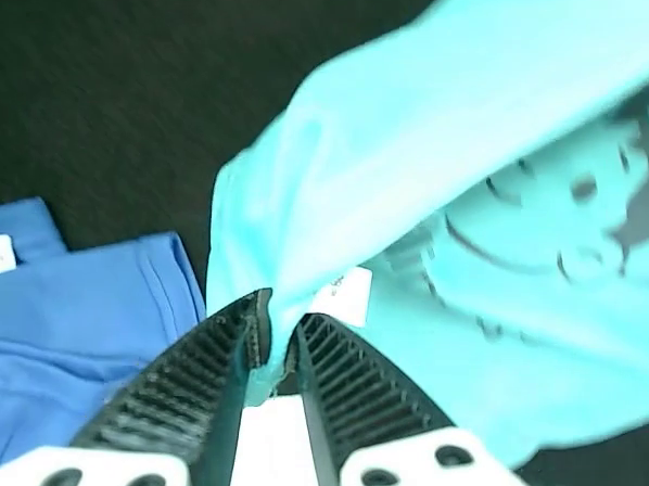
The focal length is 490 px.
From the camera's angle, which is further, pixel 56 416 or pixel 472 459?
pixel 56 416

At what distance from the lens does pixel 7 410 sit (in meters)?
0.242

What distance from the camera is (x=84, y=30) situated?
19.5 cm

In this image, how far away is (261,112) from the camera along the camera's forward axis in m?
0.194

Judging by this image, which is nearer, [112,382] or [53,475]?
[53,475]

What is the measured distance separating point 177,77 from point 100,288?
102 mm

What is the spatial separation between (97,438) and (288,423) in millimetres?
163

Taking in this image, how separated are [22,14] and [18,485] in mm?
199

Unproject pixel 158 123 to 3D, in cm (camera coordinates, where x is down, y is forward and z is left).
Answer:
(-4.9, 19.9, 6.7)

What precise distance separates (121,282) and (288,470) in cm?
11.9

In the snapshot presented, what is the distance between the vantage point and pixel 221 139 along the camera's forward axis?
0.199 m

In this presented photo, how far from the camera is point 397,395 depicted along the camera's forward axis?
0.306 feet

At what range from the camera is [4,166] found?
0.703 feet

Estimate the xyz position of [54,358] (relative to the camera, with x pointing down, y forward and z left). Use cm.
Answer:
(5.5, 23.4, 12.8)

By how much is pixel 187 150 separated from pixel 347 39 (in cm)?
7.7

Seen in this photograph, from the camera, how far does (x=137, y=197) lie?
8.25 inches

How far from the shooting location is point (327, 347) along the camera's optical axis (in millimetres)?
111

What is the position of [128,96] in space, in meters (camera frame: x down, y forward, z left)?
(-0.059, 0.198, 0.079)

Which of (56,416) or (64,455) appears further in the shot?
(56,416)

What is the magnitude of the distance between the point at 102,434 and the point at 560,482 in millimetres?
227

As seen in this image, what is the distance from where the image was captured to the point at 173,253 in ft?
0.707
